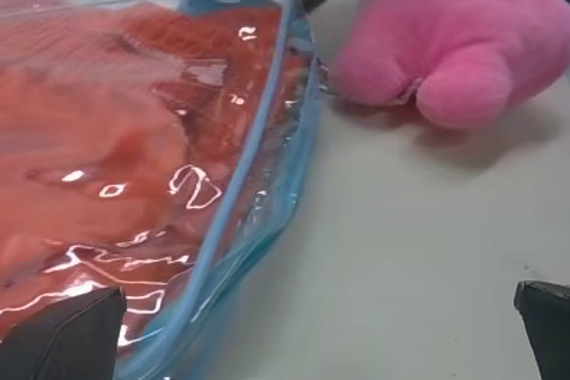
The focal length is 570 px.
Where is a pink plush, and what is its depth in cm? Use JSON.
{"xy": [462, 29], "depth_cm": 24.4}
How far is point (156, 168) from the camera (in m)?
0.18
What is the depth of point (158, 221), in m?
0.16
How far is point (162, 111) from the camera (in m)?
0.20
